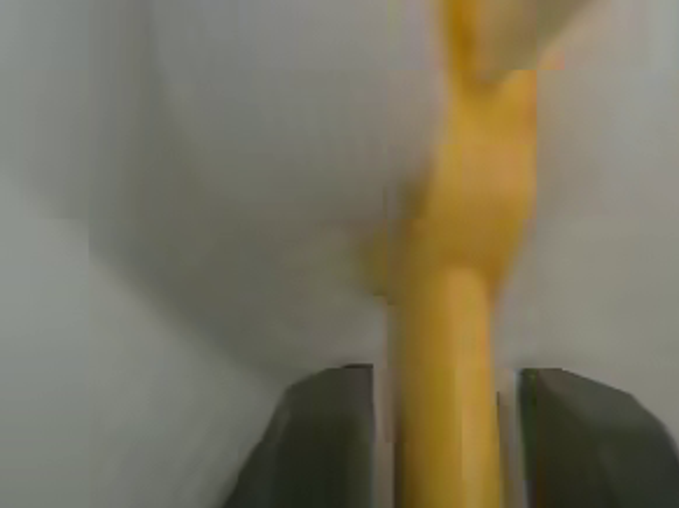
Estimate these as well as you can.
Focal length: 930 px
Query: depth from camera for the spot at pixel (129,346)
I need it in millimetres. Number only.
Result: 112
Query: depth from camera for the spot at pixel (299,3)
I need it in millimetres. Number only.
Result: 79
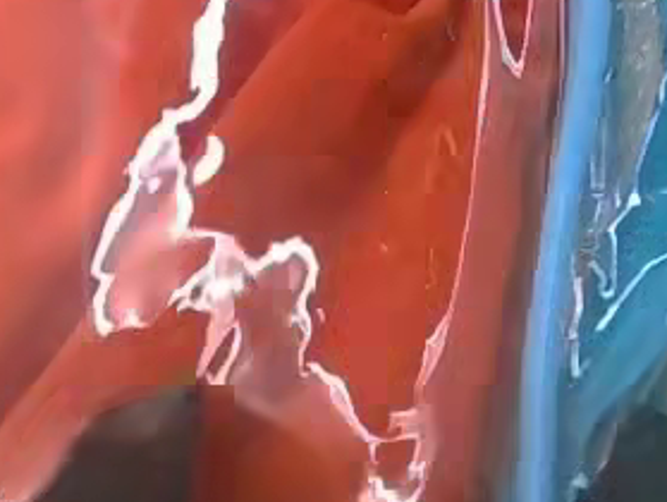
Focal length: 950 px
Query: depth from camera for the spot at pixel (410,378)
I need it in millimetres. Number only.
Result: 99
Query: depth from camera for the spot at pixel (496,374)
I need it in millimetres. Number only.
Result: 95
